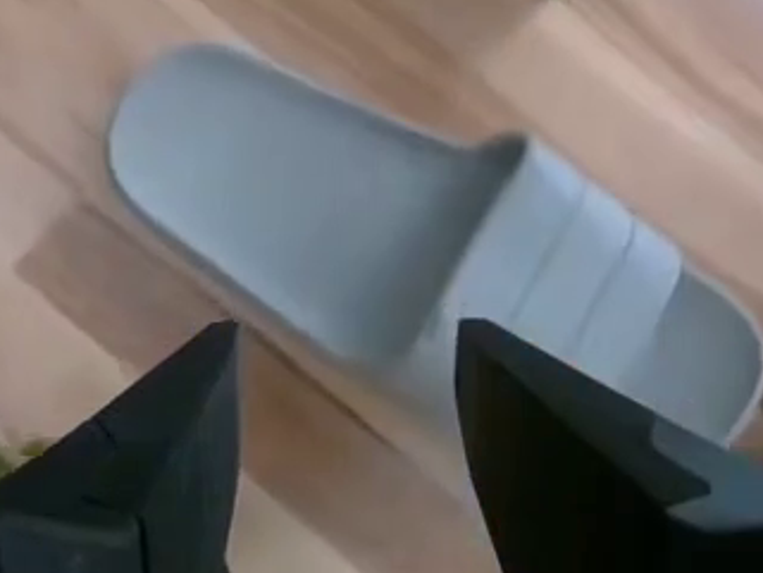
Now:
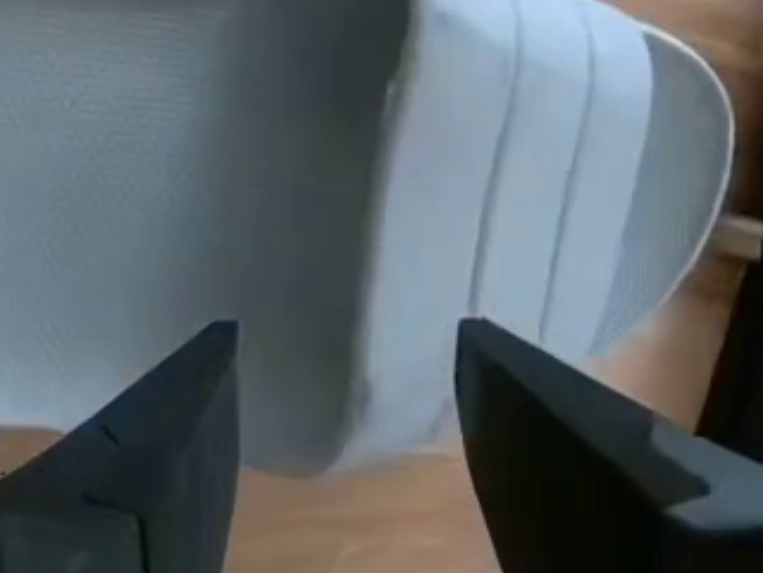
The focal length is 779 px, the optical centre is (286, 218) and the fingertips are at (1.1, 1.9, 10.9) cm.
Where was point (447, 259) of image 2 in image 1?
[496, 294]
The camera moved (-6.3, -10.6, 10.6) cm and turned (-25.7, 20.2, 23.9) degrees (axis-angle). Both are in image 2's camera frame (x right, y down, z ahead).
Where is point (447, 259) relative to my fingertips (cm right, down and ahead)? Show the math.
Same point in image 1: (496, 294)
Lens distortion: small
Corrected for the turn = (496, 294) rotated by (25.7, -20.2, -23.9) degrees = (161, -97)
Disparity in y = -97 - 259 = -356 px
Pixels from centre = -97 - 218 = -315 px
Depth = (focal length * move down - pixels from centre * move ahead) / disparity = (779 * (-10.6) - (-315) * 10.6) / (-356) = (-8257.4 - (-3339)) / (-356) = -4918.4 / (-356) = 13.8 cm
Right of the camera = (x - centre x) * depth / focal length = (447 - 286) * 13.8 / 779 = 2.9 cm
Down from the camera = (y - centre y) * depth / focal length = (259 - 218) * 13.8 / 779 = 0.7 cm
From the fingertips = (right, down, depth) - fingertips = (2.9, 0.7, 13.8) - (1.1, 1.9, 10.9) = (1.8, -1.2, 2.9) cm
If I closed now, would that point be between the fingertips? no
